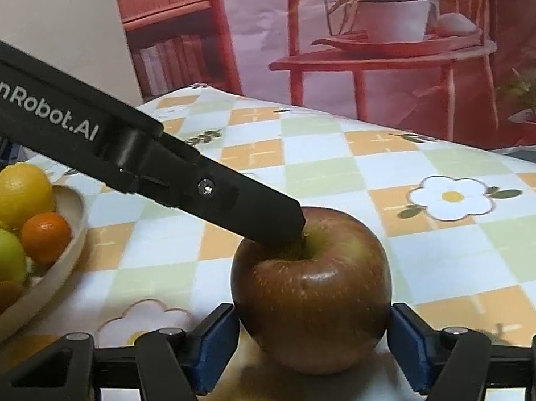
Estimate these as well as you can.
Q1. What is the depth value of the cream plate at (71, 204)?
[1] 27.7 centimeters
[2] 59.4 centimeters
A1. [1]

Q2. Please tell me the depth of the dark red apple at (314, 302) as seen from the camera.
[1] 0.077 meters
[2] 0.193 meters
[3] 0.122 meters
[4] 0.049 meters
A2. [3]

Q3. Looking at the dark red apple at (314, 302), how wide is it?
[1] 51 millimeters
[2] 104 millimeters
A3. [1]

